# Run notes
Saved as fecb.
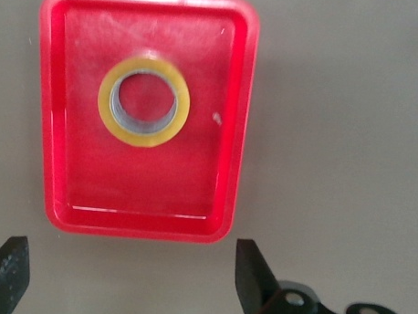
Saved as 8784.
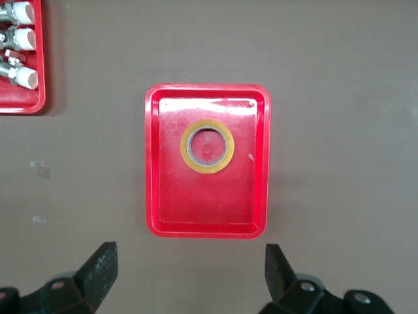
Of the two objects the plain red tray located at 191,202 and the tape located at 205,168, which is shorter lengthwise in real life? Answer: The tape.
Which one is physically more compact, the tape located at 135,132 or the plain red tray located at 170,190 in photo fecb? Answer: The tape.
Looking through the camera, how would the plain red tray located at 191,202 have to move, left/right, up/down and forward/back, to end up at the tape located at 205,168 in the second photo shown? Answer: 34 millimetres right; 81 millimetres up; 41 millimetres back.
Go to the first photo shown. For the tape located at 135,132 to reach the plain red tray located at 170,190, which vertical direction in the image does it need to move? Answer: Down.
